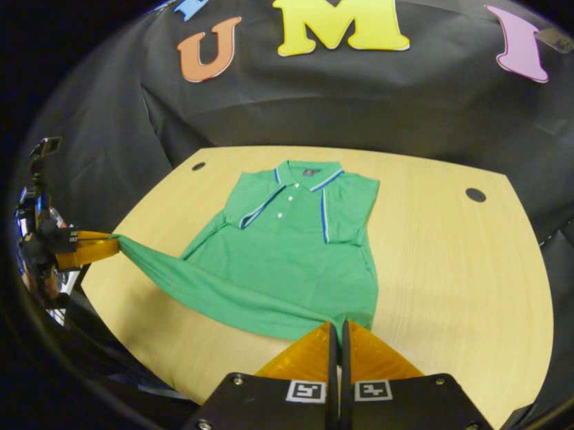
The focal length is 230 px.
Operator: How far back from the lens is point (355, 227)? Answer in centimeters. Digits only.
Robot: 37.2
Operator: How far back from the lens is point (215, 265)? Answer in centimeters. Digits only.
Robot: 37.5
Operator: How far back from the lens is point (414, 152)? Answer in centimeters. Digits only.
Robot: 52.8
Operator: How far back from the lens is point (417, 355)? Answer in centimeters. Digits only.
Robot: 18.5
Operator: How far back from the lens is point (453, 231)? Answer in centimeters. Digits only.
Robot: 31.6
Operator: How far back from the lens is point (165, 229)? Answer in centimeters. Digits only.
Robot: 49.9
